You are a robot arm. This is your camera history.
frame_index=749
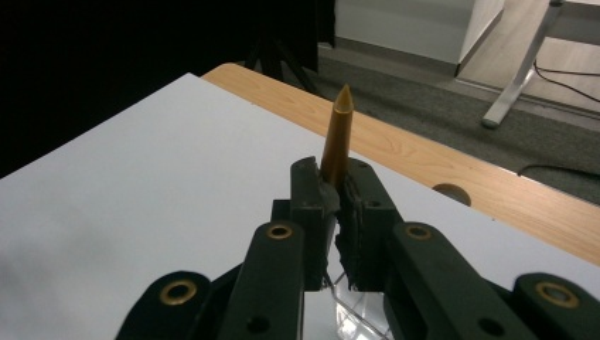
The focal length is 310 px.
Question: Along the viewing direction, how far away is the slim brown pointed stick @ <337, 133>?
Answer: 8.8 cm

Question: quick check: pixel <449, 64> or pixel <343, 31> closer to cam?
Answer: pixel <449, 64>

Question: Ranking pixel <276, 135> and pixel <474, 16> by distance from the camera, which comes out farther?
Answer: pixel <474, 16>

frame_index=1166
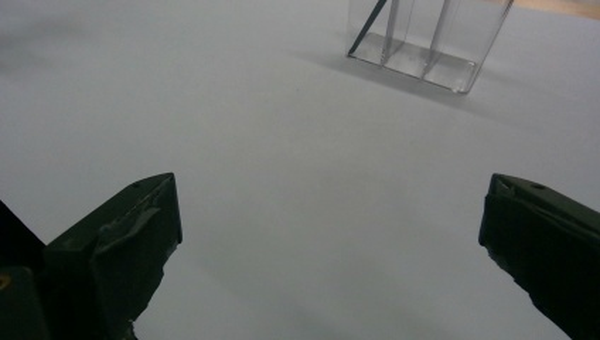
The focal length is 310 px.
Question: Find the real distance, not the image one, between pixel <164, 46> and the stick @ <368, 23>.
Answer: 23.0 cm

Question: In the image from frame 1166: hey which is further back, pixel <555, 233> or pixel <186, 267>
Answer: pixel <186, 267>

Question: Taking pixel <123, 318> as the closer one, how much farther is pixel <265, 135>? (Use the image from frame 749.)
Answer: 16.6 cm

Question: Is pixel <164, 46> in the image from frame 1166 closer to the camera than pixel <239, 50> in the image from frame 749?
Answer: yes

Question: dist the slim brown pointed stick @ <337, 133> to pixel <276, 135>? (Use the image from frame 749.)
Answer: 39.5 cm

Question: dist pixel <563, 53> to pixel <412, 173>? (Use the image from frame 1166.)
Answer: 24.6 cm

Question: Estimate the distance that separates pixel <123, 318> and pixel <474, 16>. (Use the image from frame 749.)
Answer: 172.9 cm

